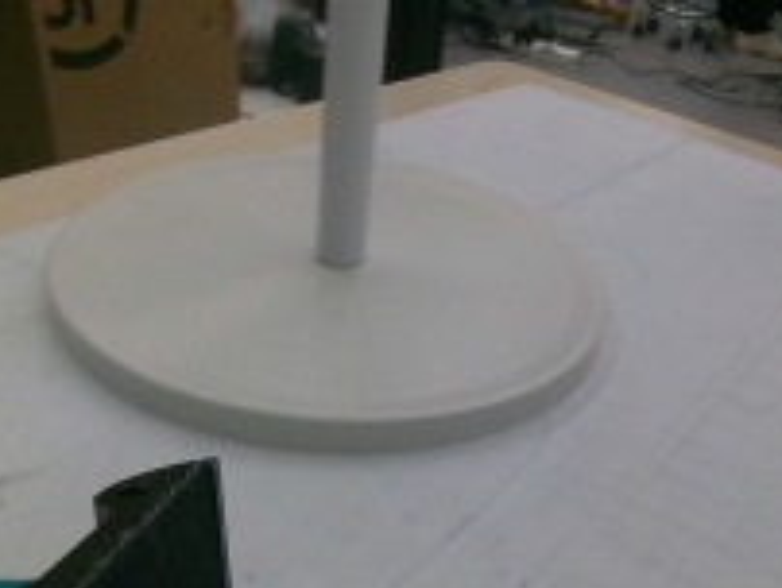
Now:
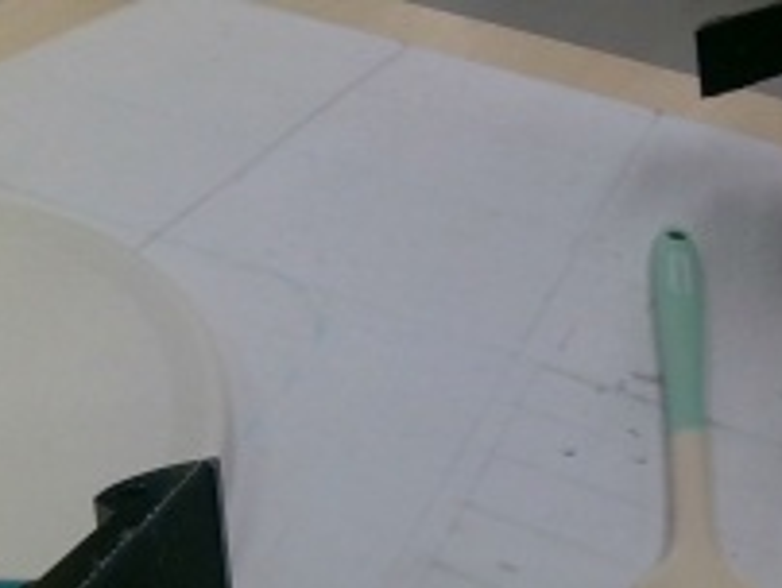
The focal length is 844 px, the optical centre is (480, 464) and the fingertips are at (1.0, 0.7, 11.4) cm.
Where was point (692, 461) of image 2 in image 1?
out of view
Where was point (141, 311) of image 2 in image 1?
[548, 245]
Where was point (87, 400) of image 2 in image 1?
[525, 280]
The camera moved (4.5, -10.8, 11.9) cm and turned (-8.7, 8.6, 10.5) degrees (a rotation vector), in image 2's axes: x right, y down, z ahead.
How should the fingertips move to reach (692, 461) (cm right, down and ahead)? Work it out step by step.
In image 1: out of view, so can't triangulate
Depth: about 22.2 cm
Right of the camera = (x - centre x) * depth / focal length = (692 - 480) * 22.2 / 844 = 5.6 cm
Down from the camera = (y - centre y) * depth / focal length = (461 - 464) * 22.2 / 844 = -0.1 cm
From the fingertips = (right, down, depth) - fingertips = (5.6, -0.1, 22.2) - (1.0, 0.7, 11.4) = (4.6, -0.8, 10.8) cm
Between the fingers? no
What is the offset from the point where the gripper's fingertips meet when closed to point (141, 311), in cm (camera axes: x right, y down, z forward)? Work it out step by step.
In image 1: (548, 245)
Lens distortion: small
Corrected for the turn = (548, 245) rotated by (8.7, -8.6, -10.5) degrees = (366, 104)
Disparity in x = 366 - 141 = 225 px
Pixels from centre = 366 - 480 = -114 px
Depth = (focal length * move right - pixels from centre * move ahead) / disparity = (844 * 4.5 - (-114) * 11.9) / 225 = (3798 - (-1356.6)) / 225 = 5154.6 / 225 = 22.9 cm
Right of the camera = (x - centre x) * depth / focal length = (141 - 480) * 22.9 / 844 = -9.2 cm
Down from the camera = (y - centre y) * depth / focal length = (311 - 464) * 22.9 / 844 = -4.2 cm
From the fingertips = (right, down, depth) - fingertips = (-9.2, -4.2, 22.9) - (1.0, 0.7, 11.4) = (-10.2, -4.9, 11.5) cm
Between the fingers? no
